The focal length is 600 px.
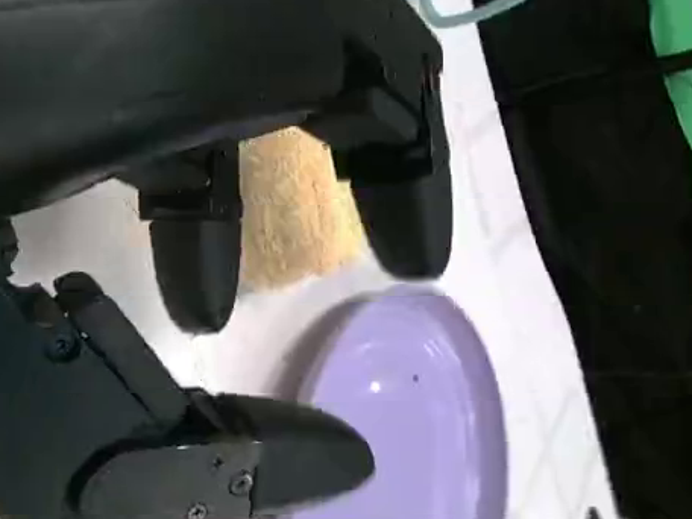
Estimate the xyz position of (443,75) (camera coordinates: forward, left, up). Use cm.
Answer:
(42.3, -7.0, 13.2)

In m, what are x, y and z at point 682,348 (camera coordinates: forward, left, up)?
(0.816, -0.464, -0.123)

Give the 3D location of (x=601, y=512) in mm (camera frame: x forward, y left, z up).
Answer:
(597, -257, -255)

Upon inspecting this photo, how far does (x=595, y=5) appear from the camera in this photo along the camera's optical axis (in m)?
0.775

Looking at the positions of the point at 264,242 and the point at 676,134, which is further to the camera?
the point at 676,134

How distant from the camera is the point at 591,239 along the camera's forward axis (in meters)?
0.849

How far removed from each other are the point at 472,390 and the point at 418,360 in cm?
5.1

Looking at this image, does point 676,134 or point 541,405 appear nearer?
point 541,405

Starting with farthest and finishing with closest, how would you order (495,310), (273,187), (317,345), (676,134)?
(676,134)
(495,310)
(317,345)
(273,187)

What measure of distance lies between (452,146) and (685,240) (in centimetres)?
52.7

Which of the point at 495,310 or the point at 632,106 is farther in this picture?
the point at 632,106

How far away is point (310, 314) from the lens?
282 mm

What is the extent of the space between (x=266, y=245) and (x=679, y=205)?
74.2 centimetres

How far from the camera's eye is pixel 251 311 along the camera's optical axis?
25.2 cm

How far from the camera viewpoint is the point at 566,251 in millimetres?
871

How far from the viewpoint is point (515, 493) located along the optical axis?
1.440ft

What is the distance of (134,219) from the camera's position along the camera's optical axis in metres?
0.213

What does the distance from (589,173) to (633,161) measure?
2.32 inches

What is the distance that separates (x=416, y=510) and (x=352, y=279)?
0.134 metres

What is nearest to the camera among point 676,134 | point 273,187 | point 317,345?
point 273,187

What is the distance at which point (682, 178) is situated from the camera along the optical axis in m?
0.778

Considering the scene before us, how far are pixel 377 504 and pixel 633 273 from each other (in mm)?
660

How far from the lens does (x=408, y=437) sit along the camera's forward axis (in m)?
0.331
